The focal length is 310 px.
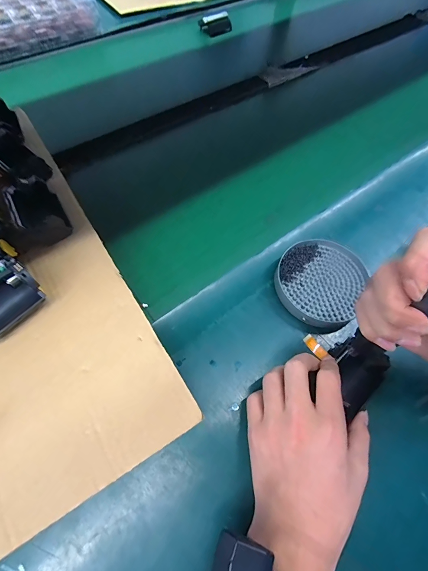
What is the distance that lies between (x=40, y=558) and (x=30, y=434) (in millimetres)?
105

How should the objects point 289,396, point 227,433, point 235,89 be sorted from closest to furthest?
point 289,396
point 227,433
point 235,89

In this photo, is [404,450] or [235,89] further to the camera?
[235,89]

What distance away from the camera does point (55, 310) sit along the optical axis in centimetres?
30.0

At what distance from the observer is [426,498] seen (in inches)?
11.51

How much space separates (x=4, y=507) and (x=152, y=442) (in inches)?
4.24

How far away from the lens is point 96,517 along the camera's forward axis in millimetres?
264

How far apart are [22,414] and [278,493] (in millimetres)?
215

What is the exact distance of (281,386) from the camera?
27.7 centimetres

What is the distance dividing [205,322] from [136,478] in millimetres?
165

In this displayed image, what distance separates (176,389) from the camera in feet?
0.888

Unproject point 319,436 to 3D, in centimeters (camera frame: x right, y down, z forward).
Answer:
(8.2, 11.8, 23.8)

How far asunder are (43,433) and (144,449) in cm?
8.2

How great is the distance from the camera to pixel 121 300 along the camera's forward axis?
0.313 m

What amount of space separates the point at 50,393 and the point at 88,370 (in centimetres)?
3.4

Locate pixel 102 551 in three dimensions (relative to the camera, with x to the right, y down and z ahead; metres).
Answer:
(-0.092, 0.220, 0.253)

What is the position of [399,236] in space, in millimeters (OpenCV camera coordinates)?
(264, -70, 436)

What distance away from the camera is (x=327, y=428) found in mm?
240

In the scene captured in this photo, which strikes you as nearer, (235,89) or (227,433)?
(227,433)

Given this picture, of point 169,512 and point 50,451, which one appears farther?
point 169,512

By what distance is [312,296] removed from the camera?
373 millimetres

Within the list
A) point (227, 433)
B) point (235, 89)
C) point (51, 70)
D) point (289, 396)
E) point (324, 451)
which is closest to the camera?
point (324, 451)

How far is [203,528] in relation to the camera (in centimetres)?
26.4
